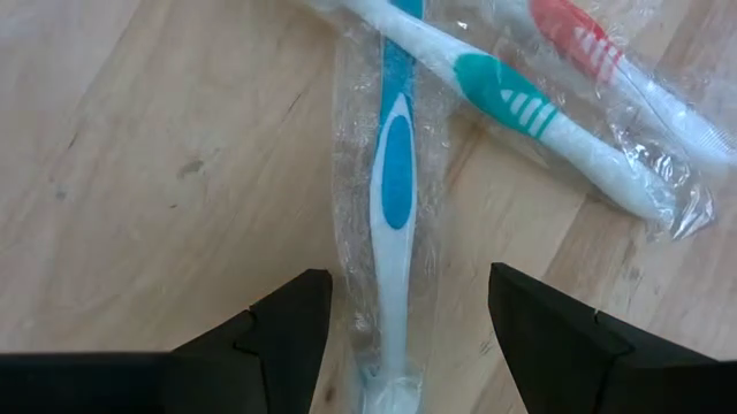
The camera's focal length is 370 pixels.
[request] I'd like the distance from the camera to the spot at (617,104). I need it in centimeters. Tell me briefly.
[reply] About 10.9 cm.
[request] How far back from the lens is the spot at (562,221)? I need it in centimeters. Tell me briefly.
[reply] Close to 11.4 cm.
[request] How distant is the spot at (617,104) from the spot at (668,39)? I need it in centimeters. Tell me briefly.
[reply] ~2.5 cm
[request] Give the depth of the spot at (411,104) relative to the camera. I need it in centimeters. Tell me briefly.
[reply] Looks like 9.9 cm.
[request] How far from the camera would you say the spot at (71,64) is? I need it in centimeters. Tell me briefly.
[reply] The camera is 8.9 cm from the spot at (71,64).
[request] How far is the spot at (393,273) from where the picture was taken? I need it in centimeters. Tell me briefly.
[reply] The depth is 10.1 cm.
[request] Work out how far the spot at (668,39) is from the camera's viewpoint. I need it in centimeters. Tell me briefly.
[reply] Its depth is about 11.0 cm.
